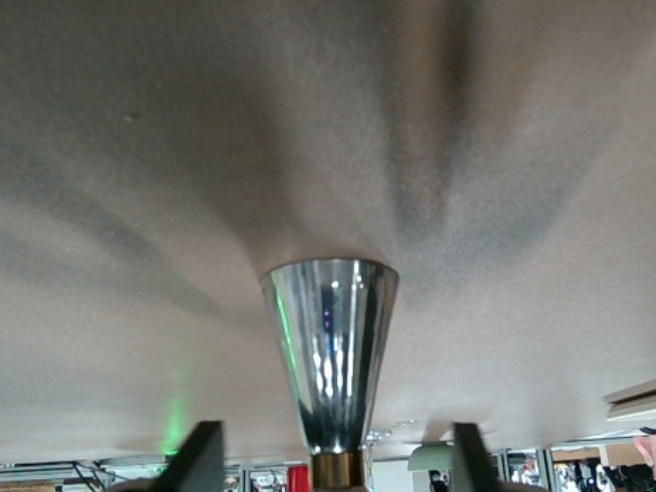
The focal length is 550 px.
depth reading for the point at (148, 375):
28.6 cm
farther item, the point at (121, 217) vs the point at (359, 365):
the point at (359, 365)
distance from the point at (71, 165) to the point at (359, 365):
8.7 cm
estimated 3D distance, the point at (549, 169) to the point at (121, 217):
8.9 cm
